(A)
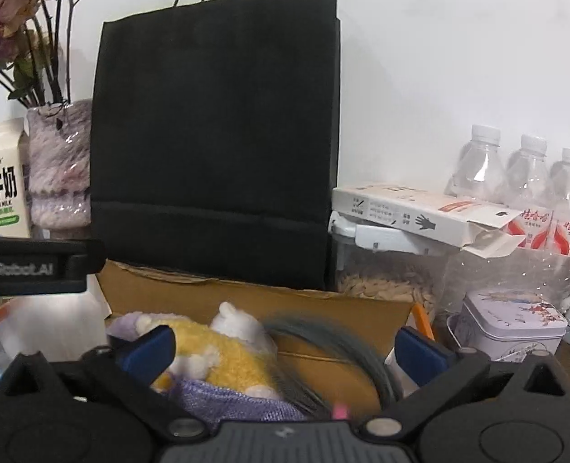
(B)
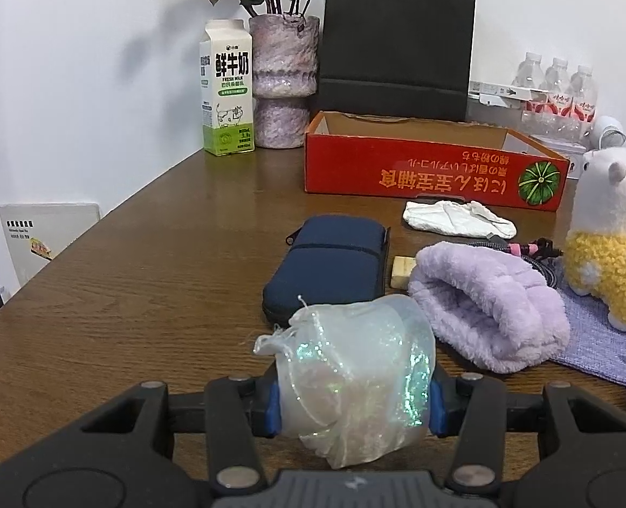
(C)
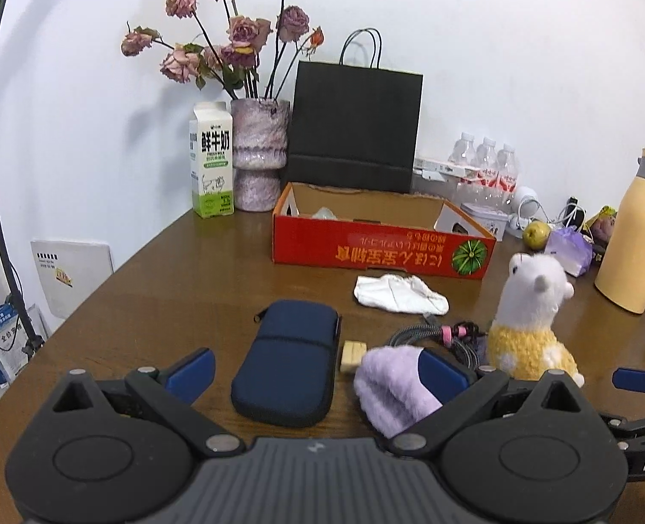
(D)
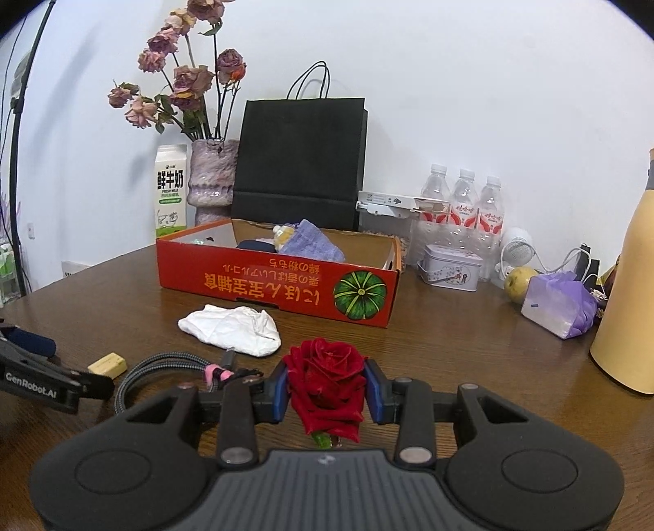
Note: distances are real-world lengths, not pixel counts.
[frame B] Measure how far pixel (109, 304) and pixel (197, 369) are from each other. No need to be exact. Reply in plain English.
That's roughly 4 in.
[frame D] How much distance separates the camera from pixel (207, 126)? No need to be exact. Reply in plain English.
Around 21 in.
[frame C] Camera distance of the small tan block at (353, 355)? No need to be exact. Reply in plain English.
About 11 in.
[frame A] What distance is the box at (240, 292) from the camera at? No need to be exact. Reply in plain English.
Roughly 11 in from the viewpoint.
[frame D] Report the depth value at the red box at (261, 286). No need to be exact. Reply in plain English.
Close to 14 in.
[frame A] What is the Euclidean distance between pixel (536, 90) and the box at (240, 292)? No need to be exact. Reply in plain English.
I'd say 16 in.
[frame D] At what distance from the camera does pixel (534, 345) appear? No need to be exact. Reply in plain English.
About 13 in from the camera.
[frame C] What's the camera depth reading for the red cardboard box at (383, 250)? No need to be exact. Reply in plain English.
Roughly 17 in from the viewpoint.
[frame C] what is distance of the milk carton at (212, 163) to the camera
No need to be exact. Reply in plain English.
About 22 in from the camera.
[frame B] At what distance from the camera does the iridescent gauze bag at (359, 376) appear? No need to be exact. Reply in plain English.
Close to 4 in.
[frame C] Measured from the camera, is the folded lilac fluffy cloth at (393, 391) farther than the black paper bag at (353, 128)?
nope
